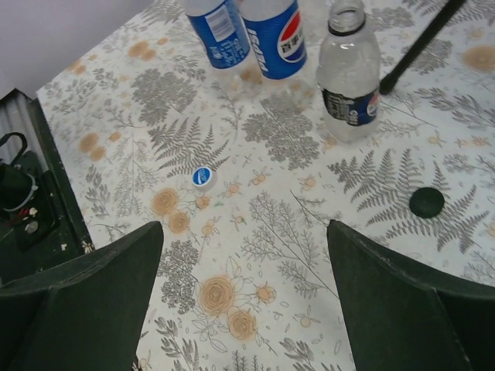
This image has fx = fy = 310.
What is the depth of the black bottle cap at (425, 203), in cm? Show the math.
True size ≈ 3.0 cm
Opposite edges: (419, 216), (433, 189)
Size in pixels = √((433 − 419)² + (216 − 189)²) = 30 px
Distance = focal length × true size ÷ size in pixels = 310 × 3.0 ÷ 30 = 31.0 cm
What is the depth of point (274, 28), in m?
0.29
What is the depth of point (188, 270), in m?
0.35
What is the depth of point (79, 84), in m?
0.60
